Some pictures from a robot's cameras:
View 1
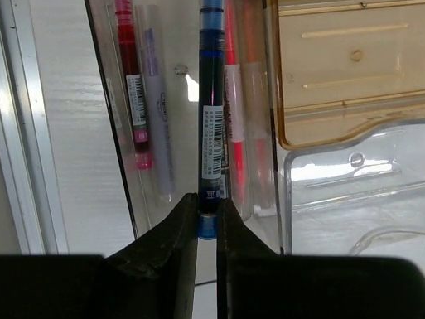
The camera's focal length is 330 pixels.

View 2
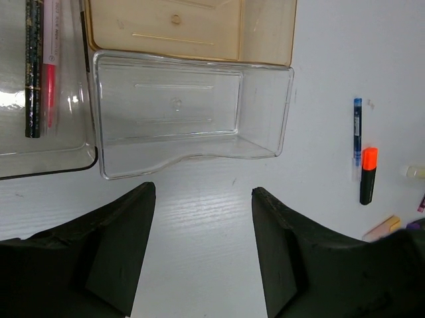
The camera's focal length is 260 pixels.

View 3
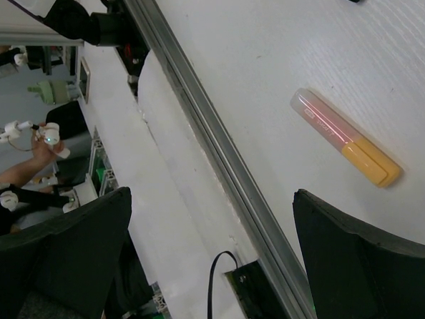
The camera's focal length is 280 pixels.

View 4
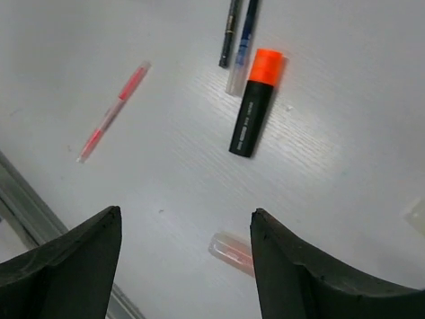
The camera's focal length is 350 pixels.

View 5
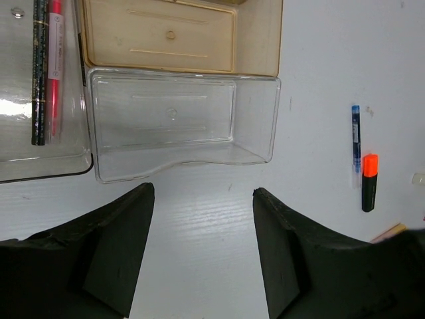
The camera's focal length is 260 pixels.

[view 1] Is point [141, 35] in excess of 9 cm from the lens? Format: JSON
{"result": true}
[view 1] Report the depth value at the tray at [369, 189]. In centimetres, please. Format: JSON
{"result_cm": 25}
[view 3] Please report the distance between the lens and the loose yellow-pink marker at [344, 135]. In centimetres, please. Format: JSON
{"result_cm": 24}
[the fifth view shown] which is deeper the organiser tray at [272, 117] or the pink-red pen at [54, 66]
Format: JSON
{"result": "organiser tray"}
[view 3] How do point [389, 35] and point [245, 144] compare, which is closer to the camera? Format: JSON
{"result": "point [389, 35]"}
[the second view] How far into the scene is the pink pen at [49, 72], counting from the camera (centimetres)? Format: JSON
{"result_cm": 19}
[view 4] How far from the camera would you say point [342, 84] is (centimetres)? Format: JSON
{"result_cm": 32}
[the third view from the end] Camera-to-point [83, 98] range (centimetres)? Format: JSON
{"result_cm": 98}
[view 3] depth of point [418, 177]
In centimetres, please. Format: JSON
{"result_cm": 21}
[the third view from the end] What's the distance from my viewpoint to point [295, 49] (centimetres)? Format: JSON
{"result_cm": 28}
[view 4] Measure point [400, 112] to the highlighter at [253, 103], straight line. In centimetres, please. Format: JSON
{"result_cm": 13}
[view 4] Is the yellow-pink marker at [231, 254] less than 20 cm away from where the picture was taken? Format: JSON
{"result": false}
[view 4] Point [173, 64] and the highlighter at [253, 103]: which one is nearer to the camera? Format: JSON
{"result": "highlighter at [253, 103]"}
